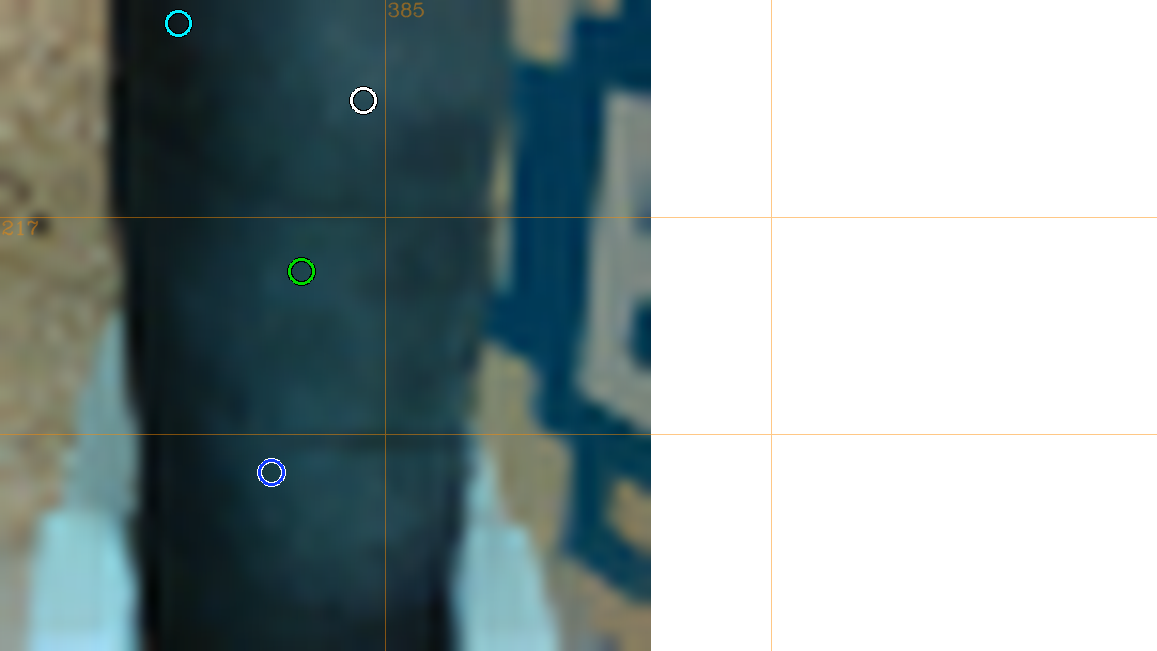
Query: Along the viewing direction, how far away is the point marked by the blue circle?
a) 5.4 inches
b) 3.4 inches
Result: a)
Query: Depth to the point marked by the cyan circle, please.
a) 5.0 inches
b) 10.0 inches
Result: a)
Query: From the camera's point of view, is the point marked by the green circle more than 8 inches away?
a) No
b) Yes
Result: a)
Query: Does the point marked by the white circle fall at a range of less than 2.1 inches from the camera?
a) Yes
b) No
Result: b)
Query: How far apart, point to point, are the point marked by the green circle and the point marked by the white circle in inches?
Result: 0.6 inches
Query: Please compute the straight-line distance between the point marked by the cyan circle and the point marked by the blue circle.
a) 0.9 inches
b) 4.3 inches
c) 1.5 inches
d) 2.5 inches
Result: c)
